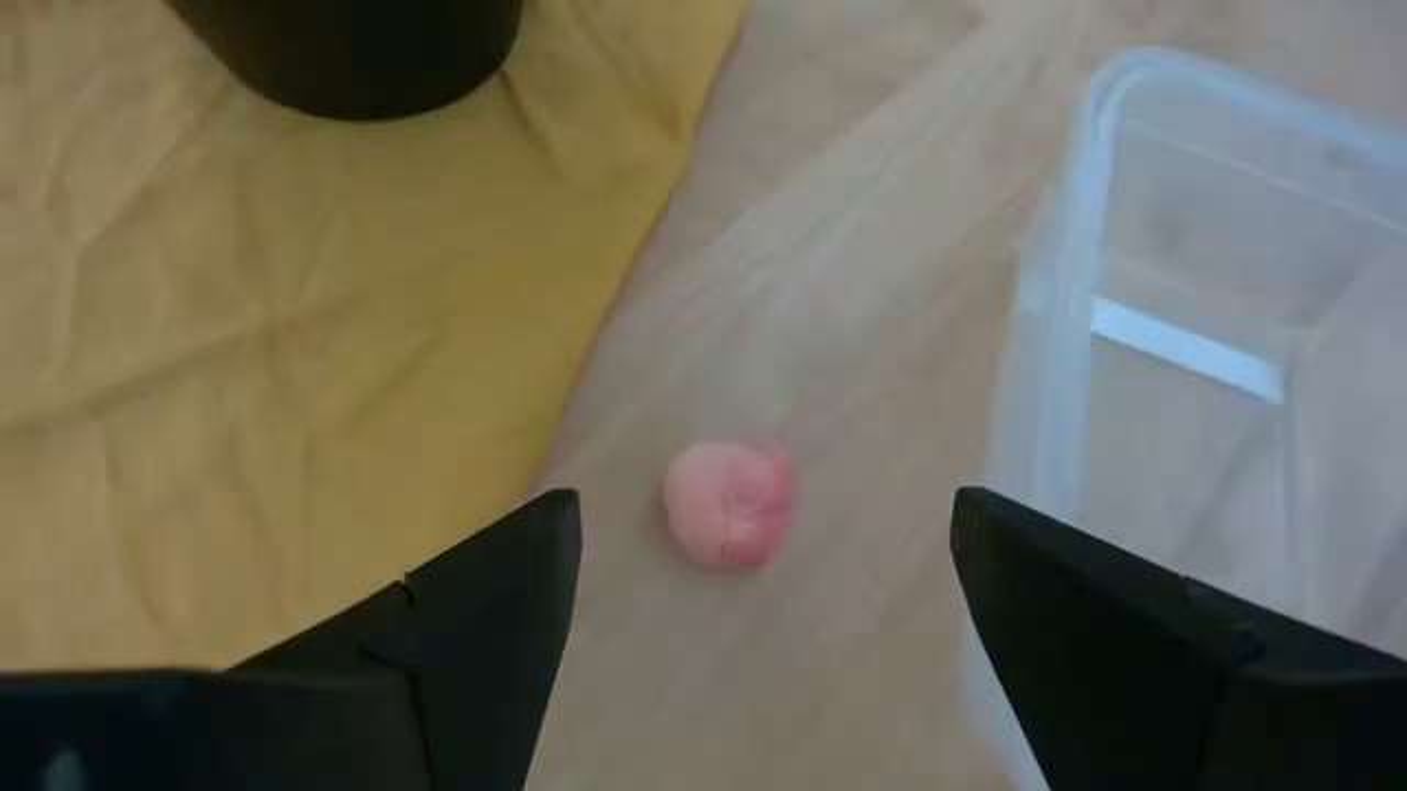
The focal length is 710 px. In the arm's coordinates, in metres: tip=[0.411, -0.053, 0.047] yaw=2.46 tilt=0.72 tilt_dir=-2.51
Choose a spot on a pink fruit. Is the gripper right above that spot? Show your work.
Pink fruit: pixel (730, 504)
Going straight down, the gripper lands at: (710, 563)
Gap right in the image ≈ 0.004 m
Gap up in the image ≈ 0.012 m
Image right, in the arm's axes = (cos(yaw), sin(yaw)) = (cos(2.46), sin(2.46)) = (-0.777, 0.630)
Image up, in the arm's axes = (-sin(yaw), cos(yaw)) = (-0.630, -0.777)
Move = gap right × image right + gap up × image up = 0.004 × (-0.777, 0.630) + 0.012 × (-0.630, -0.777) = (-0.011, -0.007) m
Goal = tip + move = (0.411, -0.053) + (-0.011, -0.007) = (0.400, -0.060) m
Distance to move = √((-0.011)² + (-0.007)²) = 0.013 m
Lined up (within 0.02 m)? 0.013 < 0.02, so yes
